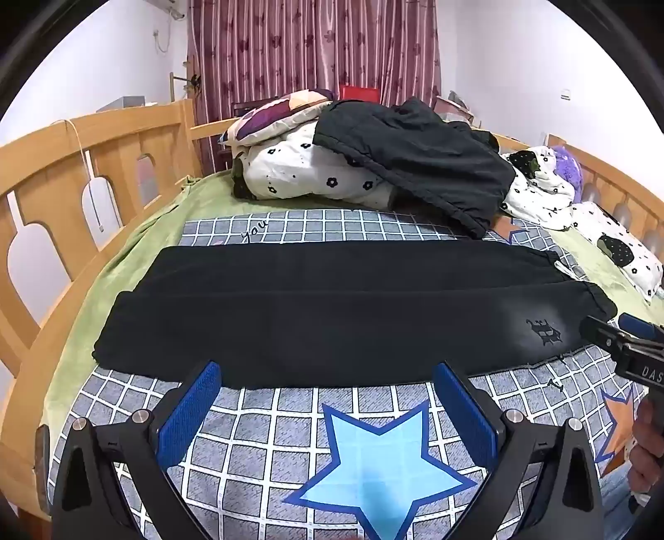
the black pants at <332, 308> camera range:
33 cm
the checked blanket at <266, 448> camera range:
21 cm
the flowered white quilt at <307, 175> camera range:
59 cm
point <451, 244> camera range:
48 cm
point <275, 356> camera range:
29 cm
